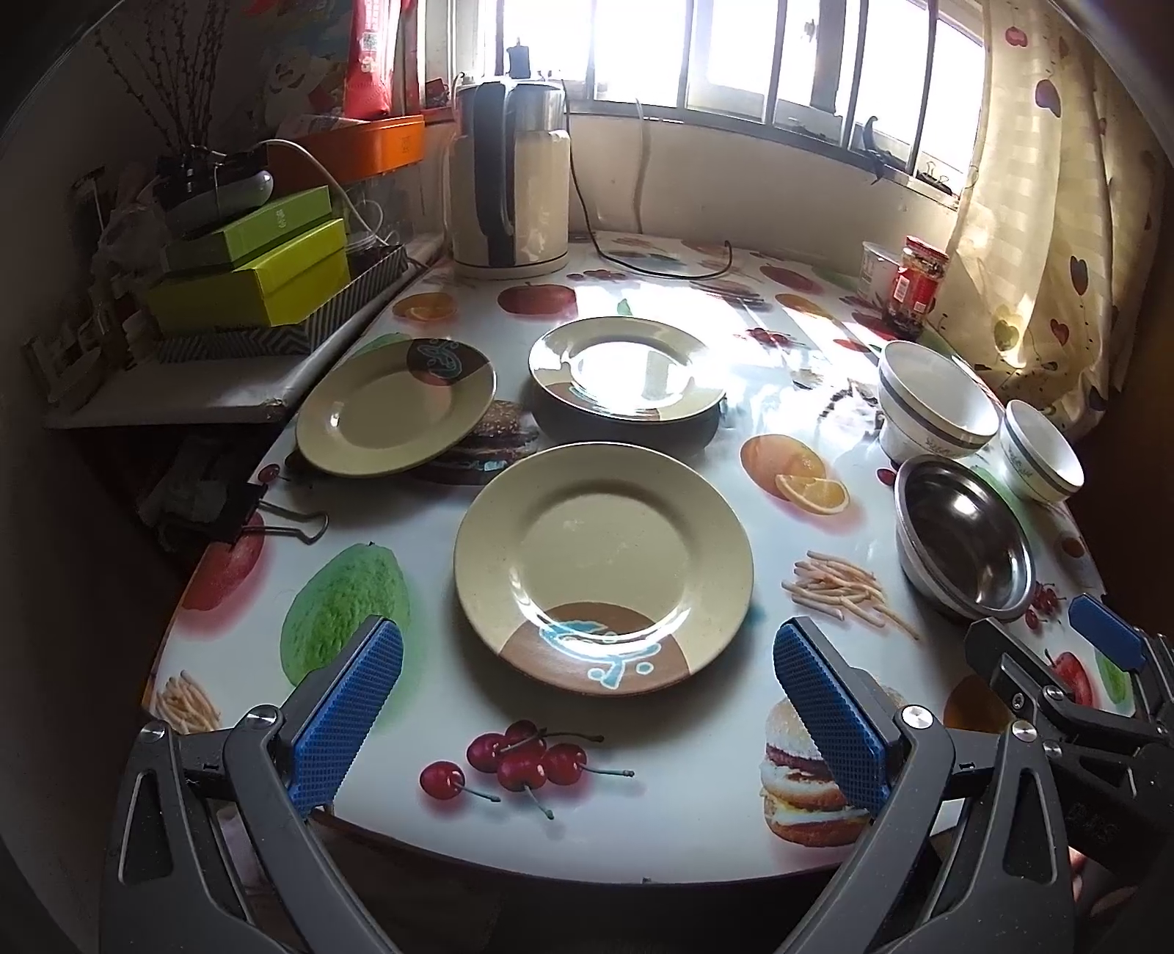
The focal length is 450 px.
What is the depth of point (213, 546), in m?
0.218
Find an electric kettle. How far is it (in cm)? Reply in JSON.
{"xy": [507, 177], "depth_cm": 34.3}
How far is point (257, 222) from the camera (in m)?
0.302
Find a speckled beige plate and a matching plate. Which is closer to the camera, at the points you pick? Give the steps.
Speckled beige plate: pixel (605, 571), depth ≈ 22.1 cm
Matching plate: pixel (625, 369), depth ≈ 33.8 cm
Compare the depths: 22.1 < 33.8
Closer to the camera: speckled beige plate
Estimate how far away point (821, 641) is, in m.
0.088
